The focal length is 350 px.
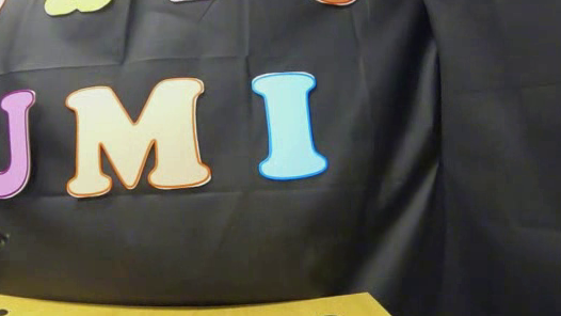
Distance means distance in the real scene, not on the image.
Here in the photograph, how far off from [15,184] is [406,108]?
112.7cm

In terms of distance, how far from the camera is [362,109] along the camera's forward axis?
91.3 cm

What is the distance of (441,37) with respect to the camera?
3.209ft

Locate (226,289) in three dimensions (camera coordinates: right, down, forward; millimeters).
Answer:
(-137, 380, 815)

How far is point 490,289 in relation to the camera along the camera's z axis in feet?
2.31

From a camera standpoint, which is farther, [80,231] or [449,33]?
[449,33]

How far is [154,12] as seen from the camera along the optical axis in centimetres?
91.2

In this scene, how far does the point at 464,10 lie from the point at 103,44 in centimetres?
108.2

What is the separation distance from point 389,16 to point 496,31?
367 millimetres

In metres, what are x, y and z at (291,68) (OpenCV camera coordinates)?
(0.032, -0.280, 0.926)

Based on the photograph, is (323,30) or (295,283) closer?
(295,283)

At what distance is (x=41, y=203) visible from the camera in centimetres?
74.2

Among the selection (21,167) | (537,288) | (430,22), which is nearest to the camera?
(537,288)

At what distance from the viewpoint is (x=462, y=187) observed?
0.86m

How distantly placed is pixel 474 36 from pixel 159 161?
3.162 ft

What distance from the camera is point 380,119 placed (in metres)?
0.92

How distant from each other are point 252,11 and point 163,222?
0.73 meters

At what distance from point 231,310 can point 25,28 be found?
115.1 cm

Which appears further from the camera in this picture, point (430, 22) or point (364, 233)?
point (430, 22)

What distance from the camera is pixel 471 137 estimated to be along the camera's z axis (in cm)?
85.0

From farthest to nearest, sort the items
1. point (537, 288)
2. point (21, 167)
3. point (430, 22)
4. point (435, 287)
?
point (430, 22), point (435, 287), point (21, 167), point (537, 288)

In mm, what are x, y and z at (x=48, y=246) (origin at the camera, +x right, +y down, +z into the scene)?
(-622, 251, 745)

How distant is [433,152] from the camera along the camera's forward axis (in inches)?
37.32
